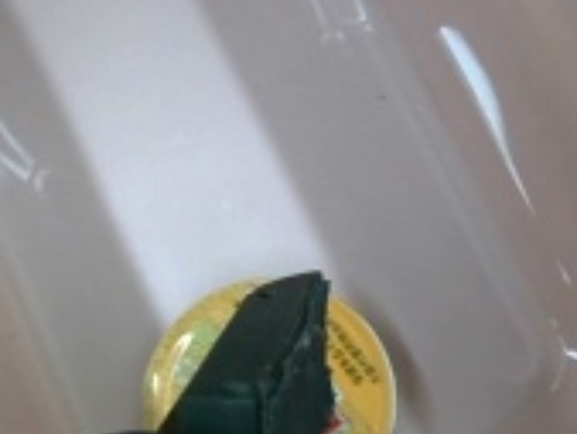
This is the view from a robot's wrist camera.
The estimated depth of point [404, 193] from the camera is 23.9 cm.
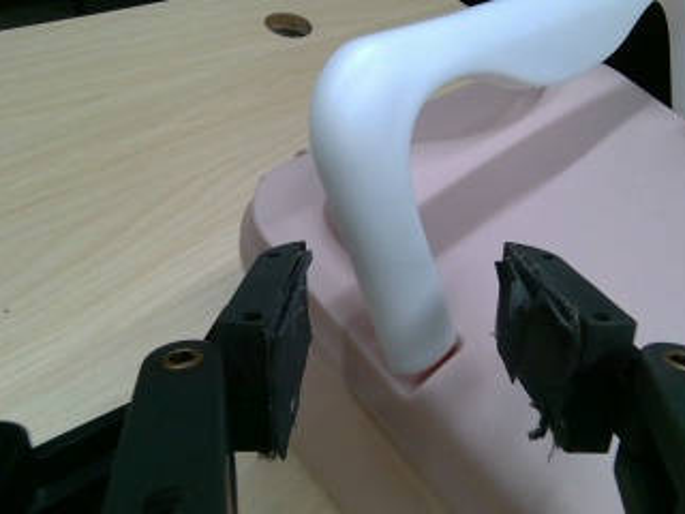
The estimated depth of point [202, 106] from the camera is 38.7 cm.
